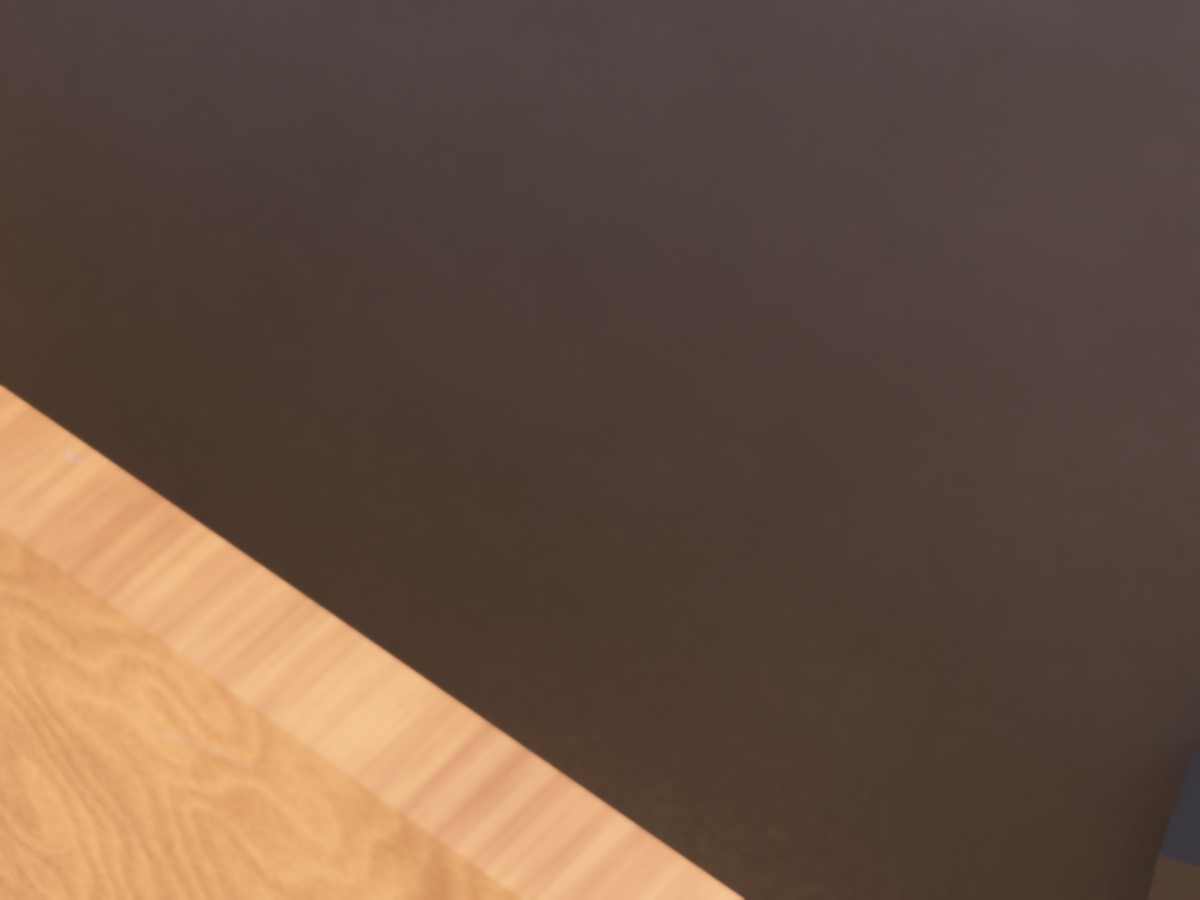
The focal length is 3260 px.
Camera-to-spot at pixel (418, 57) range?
54.9 cm

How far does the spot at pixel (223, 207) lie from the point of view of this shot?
59.8 cm

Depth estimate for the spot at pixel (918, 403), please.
56.5 cm

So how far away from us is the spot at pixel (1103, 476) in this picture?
56.0 cm

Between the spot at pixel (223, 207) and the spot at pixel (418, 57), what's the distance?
6.6 cm

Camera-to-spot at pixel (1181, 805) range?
59.5 cm

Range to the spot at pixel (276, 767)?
48.9 cm

